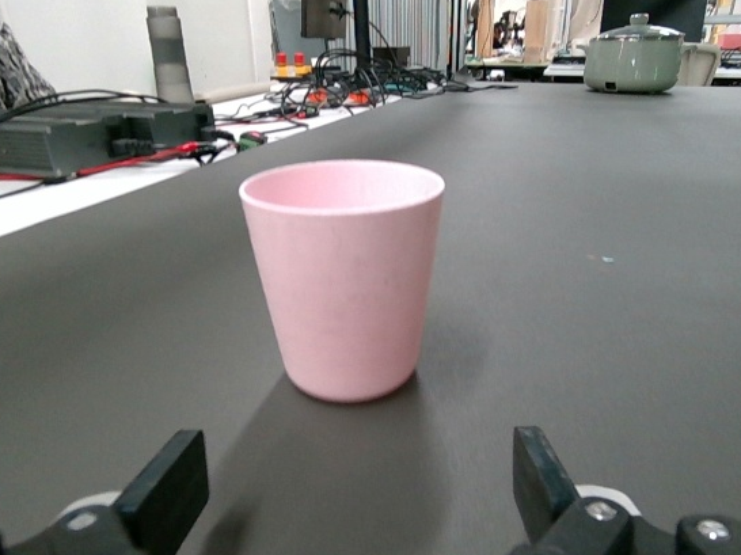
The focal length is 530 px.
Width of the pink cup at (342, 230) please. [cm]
The true width of the pink cup at (342, 230) is 6.3 cm.

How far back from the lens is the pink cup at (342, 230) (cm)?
The distance between the lens and the pink cup at (342, 230) is 16.8 cm.

